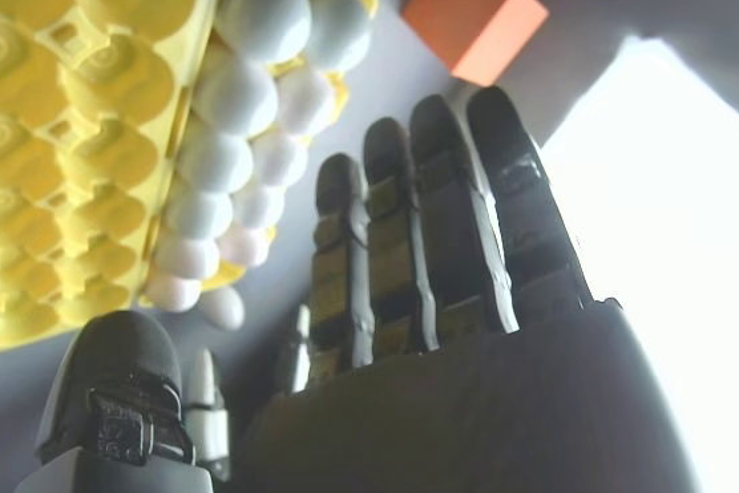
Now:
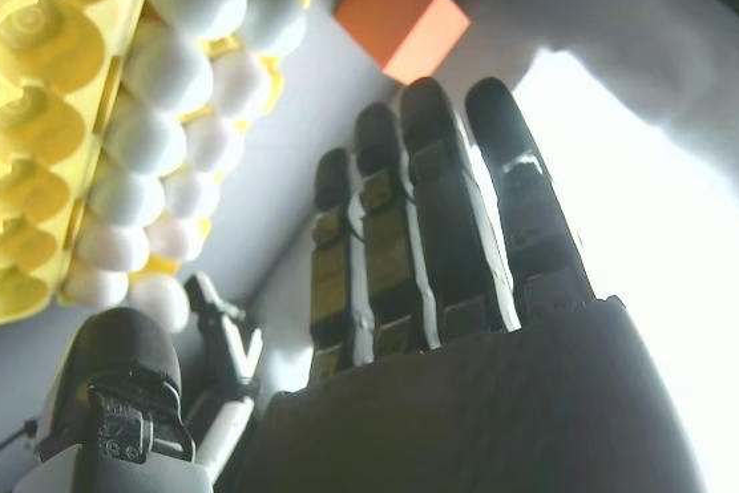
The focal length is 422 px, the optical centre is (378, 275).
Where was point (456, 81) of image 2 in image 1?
[531, 77]
